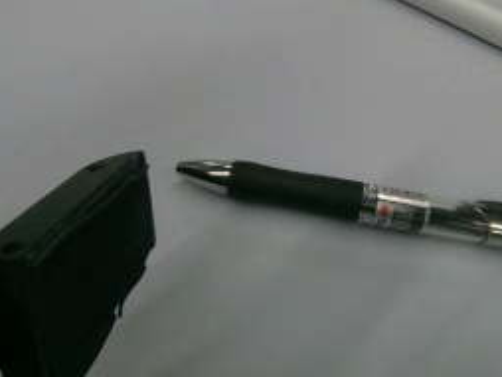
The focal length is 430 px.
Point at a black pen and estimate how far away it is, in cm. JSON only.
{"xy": [499, 224], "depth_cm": 12.4}
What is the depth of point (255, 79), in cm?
15.3
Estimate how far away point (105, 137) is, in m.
0.13
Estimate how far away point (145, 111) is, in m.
0.14
